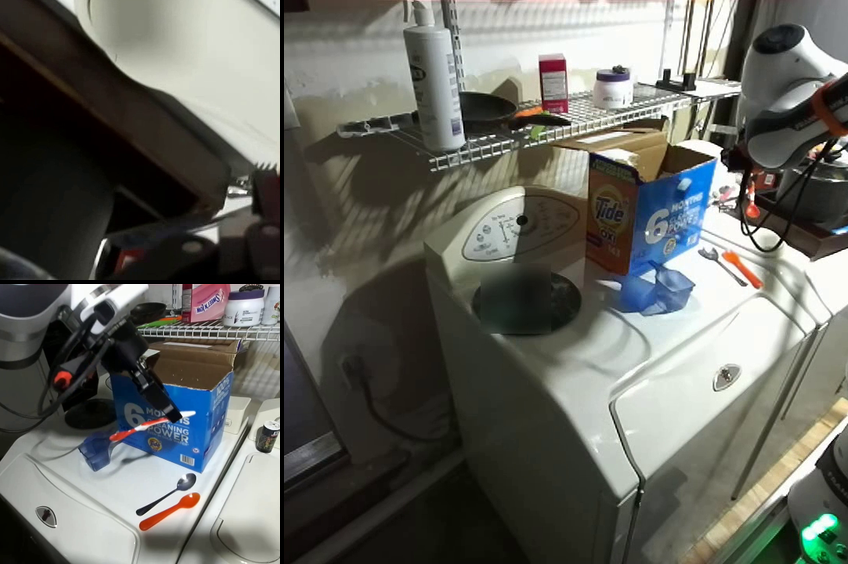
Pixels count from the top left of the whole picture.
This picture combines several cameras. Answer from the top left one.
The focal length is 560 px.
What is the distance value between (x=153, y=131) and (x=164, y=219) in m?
0.12

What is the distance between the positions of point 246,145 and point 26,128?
20.4cm

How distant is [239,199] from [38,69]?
0.907ft

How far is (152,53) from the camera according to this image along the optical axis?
1.446 feet

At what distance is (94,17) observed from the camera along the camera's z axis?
16.88 inches

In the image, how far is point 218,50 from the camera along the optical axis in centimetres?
42.6

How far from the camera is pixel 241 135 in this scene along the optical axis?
1.691 feet

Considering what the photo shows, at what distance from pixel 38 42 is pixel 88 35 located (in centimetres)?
4.9

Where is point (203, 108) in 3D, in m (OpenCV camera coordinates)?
(0.057, -0.028, 0.488)

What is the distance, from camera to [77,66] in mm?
455

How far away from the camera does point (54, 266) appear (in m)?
0.43

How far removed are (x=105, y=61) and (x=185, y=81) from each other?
0.07 meters

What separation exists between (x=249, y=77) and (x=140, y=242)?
305 millimetres

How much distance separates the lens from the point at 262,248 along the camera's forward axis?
0.12 meters

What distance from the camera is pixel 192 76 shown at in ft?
1.48

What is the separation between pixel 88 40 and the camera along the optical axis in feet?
1.55

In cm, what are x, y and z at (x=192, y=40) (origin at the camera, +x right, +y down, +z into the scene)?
(4.1, -7.6, 42.2)

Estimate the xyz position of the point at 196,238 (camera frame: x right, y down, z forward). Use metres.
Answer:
(0.013, 0.021, 0.120)
